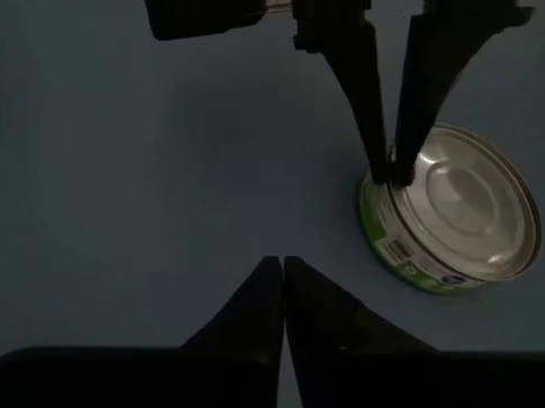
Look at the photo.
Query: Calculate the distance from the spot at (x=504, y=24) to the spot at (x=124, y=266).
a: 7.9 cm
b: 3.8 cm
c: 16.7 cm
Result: c
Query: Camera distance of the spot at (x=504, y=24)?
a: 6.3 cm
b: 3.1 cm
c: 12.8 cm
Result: c
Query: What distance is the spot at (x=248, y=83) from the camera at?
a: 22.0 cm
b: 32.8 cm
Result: a
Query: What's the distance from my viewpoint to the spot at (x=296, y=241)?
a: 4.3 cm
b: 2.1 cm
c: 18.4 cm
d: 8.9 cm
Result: c
